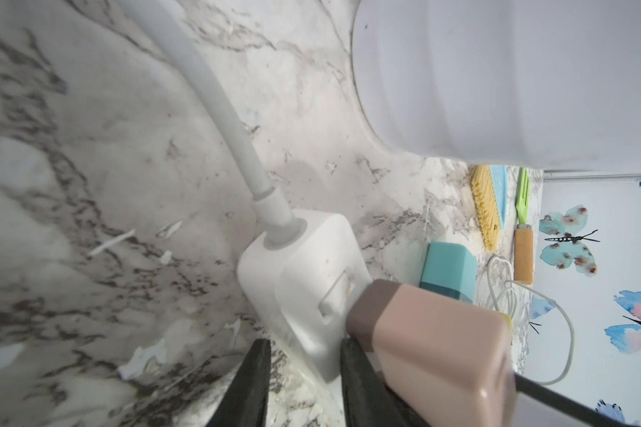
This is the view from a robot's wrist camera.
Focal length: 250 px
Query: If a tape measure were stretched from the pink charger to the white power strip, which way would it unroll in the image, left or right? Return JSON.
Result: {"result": "left"}
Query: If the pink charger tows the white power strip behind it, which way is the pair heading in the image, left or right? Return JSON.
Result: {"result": "right"}
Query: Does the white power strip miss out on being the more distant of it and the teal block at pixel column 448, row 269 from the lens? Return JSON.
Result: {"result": "yes"}
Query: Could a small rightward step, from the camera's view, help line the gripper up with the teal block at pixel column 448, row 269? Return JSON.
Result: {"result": "yes"}
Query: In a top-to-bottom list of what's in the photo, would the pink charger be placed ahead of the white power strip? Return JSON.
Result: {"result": "no"}
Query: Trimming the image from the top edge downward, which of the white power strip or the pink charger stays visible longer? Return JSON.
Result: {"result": "the pink charger"}
